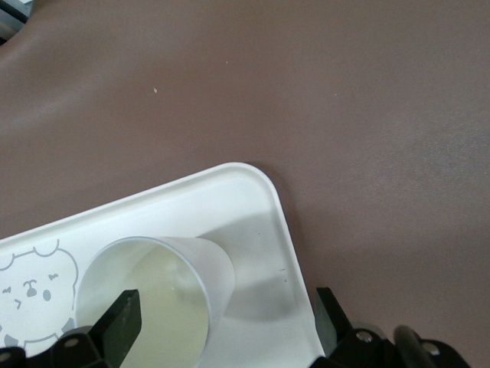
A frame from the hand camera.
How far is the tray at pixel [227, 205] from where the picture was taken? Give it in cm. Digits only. 22.6
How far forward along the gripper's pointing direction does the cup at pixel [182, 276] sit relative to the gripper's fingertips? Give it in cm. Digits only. 5.9
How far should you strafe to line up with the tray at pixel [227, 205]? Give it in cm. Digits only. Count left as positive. 0.4
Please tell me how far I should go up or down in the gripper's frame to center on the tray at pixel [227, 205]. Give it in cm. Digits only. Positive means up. 3.7
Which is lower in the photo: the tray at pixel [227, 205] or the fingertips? the fingertips
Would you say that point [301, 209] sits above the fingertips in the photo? yes
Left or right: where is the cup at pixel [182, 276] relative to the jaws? left
